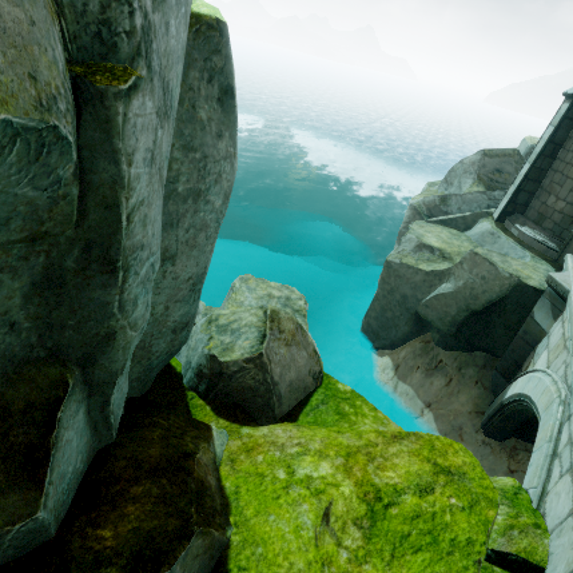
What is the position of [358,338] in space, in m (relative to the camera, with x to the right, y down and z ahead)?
(2.84, 2.11, 16.73)

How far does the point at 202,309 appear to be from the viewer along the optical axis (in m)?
11.3

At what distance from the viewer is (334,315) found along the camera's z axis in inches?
803

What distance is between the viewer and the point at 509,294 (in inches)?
455

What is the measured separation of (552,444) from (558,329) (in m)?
4.28

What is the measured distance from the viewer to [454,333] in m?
12.9

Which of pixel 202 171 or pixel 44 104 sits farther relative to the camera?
pixel 202 171

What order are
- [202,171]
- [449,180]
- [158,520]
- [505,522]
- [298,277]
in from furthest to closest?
1. [298,277]
2. [449,180]
3. [505,522]
4. [202,171]
5. [158,520]

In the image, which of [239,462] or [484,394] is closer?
[239,462]

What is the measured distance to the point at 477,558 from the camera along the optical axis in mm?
3779

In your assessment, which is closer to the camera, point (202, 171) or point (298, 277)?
point (202, 171)

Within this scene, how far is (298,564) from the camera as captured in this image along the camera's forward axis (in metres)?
3.49

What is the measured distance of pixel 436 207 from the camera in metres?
18.4

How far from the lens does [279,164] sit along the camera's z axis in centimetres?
7058

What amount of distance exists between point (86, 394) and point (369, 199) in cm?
6801

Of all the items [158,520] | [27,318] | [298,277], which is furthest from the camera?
[298,277]

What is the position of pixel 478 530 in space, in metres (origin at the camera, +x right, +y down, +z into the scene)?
(1.88, 2.38, 3.93)

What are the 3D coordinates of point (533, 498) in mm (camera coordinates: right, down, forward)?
(3601, 3101, 5943)

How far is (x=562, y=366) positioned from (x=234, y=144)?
7360 millimetres

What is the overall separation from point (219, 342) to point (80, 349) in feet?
9.83

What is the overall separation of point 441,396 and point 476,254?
14.1 feet

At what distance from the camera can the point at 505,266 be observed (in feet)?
39.4

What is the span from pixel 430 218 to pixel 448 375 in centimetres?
790
